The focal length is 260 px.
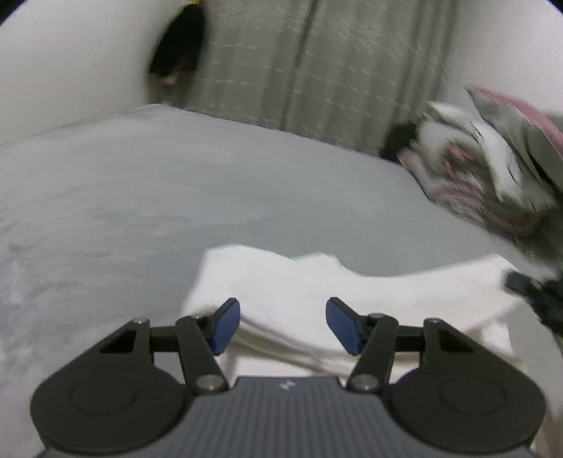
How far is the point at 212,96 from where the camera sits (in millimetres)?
2060

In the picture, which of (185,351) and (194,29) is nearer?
(185,351)

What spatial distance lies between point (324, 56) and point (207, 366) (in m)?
2.428

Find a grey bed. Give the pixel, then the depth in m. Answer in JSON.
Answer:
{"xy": [140, 197], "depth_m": 0.347}

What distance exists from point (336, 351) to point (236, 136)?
0.876 meters

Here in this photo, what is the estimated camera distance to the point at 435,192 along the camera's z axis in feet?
2.586

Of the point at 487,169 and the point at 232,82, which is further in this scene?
the point at 232,82

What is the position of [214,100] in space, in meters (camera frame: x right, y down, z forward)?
(-0.690, -1.331, 2.079)

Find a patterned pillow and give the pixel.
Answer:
[519,126]

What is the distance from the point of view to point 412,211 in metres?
0.607

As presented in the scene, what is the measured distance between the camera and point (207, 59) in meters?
1.889

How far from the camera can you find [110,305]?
179 mm

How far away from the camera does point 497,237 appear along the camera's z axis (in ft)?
2.192

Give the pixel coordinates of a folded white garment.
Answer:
(311,294)

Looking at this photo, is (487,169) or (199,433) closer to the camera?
(199,433)

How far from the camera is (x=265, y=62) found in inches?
74.26

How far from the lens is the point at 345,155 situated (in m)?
1.037

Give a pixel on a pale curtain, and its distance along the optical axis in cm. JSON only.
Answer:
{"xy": [316, 64], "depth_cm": 185.3}

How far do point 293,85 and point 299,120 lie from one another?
12.84 inches

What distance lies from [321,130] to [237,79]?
902 millimetres

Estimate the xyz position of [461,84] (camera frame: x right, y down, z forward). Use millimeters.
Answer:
(1555, -1437, 1626)
